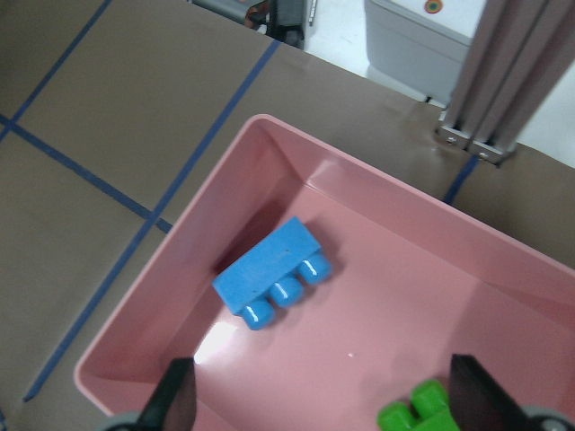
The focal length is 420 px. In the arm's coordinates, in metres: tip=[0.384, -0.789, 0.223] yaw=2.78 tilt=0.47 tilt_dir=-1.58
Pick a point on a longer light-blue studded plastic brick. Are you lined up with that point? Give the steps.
Longer light-blue studded plastic brick: at (264, 274)
Spot straight below the gripper: (348, 365)
Offset right in the picture ≈ -0.065 m
Offset up in the picture ≈ 0.075 m
Picture right, in the arm's axes = (cos(yaw), sin(yaw)) = (cos(2.78), sin(2.78)) = (-0.935, 0.354)
Picture up, in the arm's axes = (-sin(yaw), cos(yaw)) = (-0.354, -0.935)
Move = offset right × picture right + offset up × picture up = -0.065 × (-0.935, 0.354) + 0.075 × (-0.354, -0.935) = (0.034, -0.093) m
New position = tip + move = (0.384, -0.789) + (0.034, -0.093) = (0.418, -0.882) m
Length of the move = √(0.034² + (-0.093)²) = 0.099 m
Lined up (within 0.02 m)? 0.099 ≥ 0.02, so no
